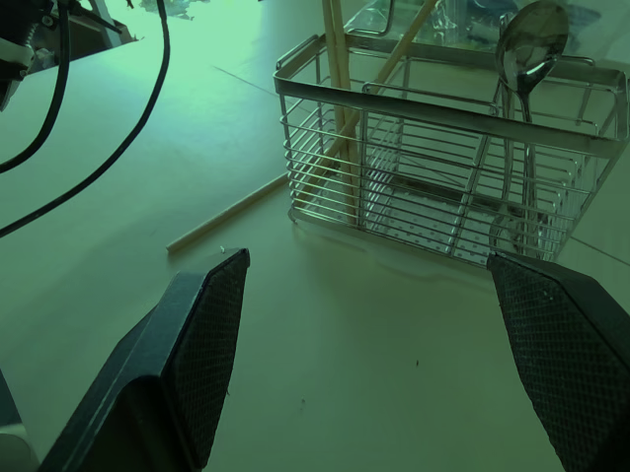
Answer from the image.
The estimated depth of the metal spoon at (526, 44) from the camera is 9in.
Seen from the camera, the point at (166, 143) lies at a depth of 18in.
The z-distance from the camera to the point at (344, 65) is 12in.
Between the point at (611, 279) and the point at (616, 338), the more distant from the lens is the point at (611, 279).
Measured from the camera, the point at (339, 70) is 12in away.
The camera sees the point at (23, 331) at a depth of 11in.
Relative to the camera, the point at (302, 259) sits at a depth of 13in.
